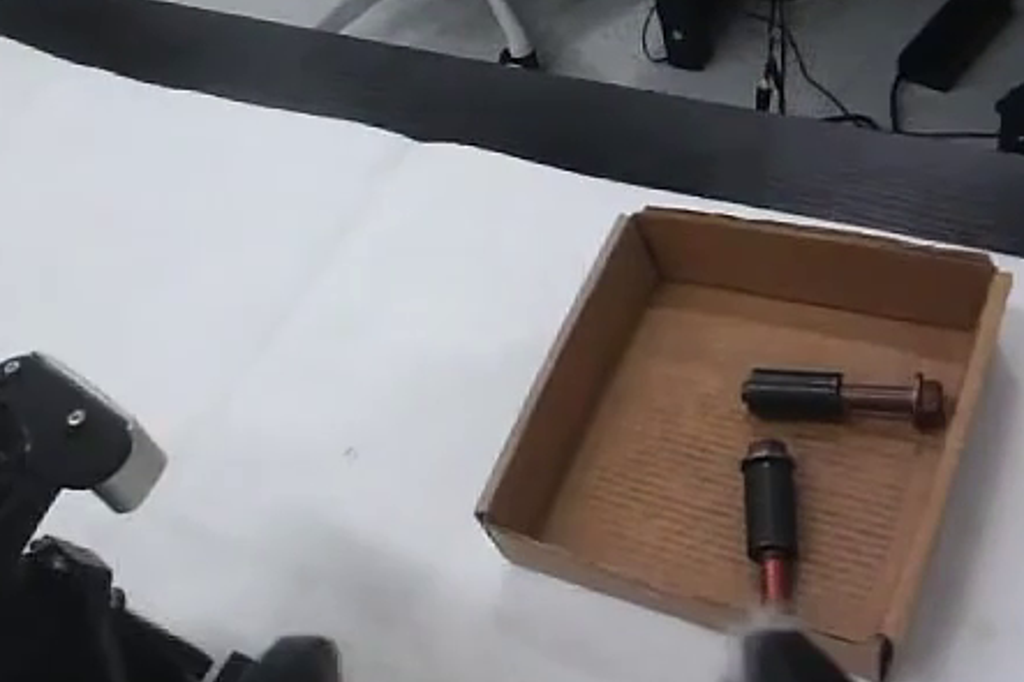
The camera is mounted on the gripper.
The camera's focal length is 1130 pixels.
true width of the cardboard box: 6.2 inches
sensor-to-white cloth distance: 21.8 inches
